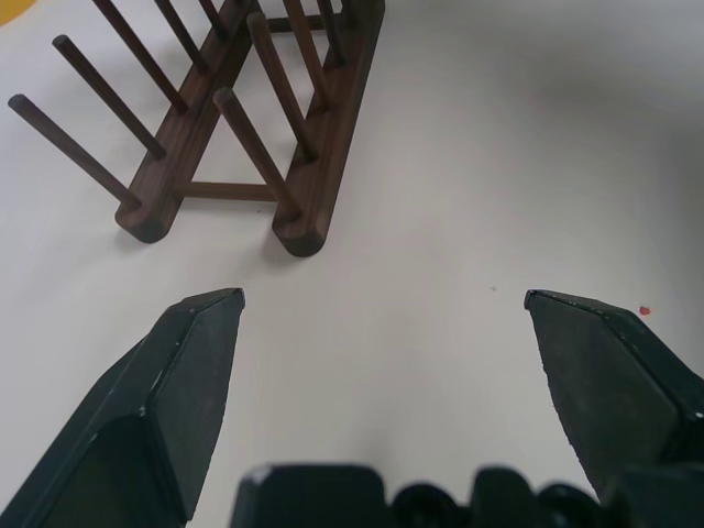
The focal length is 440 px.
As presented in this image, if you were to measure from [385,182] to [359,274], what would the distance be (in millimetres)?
52

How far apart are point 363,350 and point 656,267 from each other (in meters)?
0.118

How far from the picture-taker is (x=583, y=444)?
0.081 metres

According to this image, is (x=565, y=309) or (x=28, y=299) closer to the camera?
(x=565, y=309)

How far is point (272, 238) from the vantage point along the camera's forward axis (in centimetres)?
21.3

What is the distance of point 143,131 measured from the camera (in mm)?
223

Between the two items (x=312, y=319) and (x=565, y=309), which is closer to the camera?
(x=565, y=309)

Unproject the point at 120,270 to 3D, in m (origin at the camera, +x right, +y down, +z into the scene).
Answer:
(-0.121, 0.002, 0.226)

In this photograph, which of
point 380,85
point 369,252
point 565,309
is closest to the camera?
point 565,309

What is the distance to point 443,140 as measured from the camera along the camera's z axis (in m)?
0.219

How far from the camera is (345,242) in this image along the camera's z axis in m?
0.203

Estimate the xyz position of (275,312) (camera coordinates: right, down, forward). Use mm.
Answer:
(-34, 20, 193)

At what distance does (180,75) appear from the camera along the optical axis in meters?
0.294

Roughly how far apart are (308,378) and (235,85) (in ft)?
0.660

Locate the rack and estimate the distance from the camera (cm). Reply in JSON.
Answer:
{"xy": [250, 131], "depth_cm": 15.0}

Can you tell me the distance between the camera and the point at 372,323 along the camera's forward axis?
0.181 m

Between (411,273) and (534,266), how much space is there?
0.050m

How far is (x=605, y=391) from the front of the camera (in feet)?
0.244
